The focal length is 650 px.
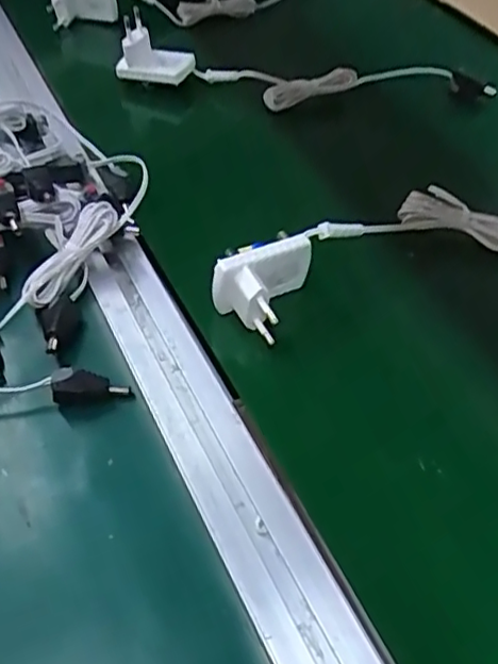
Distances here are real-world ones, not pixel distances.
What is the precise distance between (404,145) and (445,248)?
6.65 inches

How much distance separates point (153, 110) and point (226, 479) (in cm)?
37.9

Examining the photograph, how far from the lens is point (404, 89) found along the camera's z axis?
0.566 meters

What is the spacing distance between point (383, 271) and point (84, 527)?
0.780 ft

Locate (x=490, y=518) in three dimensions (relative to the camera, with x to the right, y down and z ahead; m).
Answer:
(0.171, 0.133, 0.466)

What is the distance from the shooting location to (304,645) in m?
0.266

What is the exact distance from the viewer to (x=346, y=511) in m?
0.443

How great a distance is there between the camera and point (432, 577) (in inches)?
18.04

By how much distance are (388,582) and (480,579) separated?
6.7cm

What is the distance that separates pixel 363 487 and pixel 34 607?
0.240 meters

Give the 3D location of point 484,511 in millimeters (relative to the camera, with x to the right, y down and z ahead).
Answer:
(167, 127, 465)

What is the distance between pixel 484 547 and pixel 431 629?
0.226ft

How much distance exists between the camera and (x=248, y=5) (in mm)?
647

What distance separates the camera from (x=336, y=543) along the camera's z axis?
44.6 cm

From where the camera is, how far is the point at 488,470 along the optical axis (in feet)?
1.521

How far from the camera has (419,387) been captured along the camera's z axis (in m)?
0.436

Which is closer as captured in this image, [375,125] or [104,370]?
[104,370]

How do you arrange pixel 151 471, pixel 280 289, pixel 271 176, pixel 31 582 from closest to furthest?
pixel 31 582, pixel 151 471, pixel 280 289, pixel 271 176

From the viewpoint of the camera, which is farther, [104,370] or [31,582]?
[104,370]

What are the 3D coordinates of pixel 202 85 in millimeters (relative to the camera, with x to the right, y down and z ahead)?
(-39, -208, 560)

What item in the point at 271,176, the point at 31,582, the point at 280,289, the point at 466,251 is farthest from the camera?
the point at 271,176

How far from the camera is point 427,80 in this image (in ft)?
1.863

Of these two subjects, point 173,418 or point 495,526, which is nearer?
point 173,418
